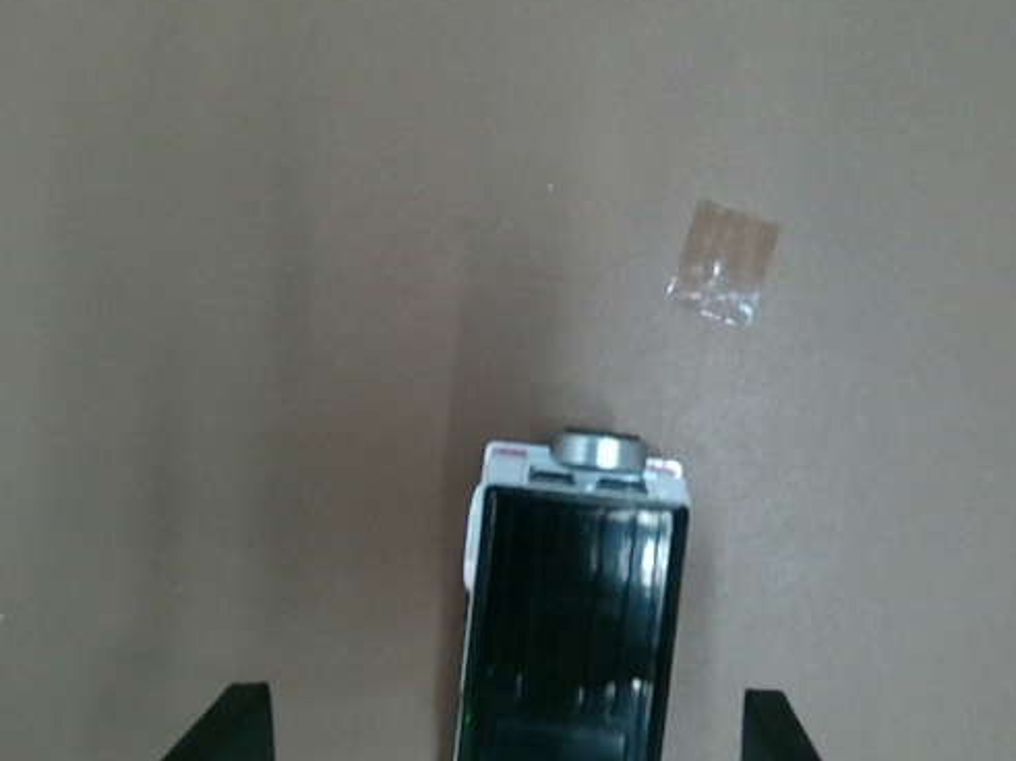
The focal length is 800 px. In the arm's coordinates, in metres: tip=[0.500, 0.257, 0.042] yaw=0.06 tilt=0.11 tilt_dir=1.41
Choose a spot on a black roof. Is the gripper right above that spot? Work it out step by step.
Black roof: at (568, 695)
Where the gripper would land: (516, 698)
Gap right in the image ≈ 0.011 m
Gap up in the image ≈ 0.000 m
Image right, in the arm's axes = (cos(yaw), sin(yaw)) = (cos(0.06), sin(0.06)) = (0.998, 0.060)
Image up, in the arm's axes = (-sin(yaw), cos(yaw)) = (-0.060, 0.998)
Move = gap right × image right + gap up × image up = 0.011 × (0.998, 0.060) + 0.000 × (-0.060, 0.998) = (0.011, 0.001) m
Target = tip + move = (0.500, 0.257) + (0.011, 0.001) = (0.511, 0.258) m
Distance to move = √(0.011² + 0.001²) = 0.011 m
Lined up (within 0.02 m)? 0.011 < 0.02, so yes
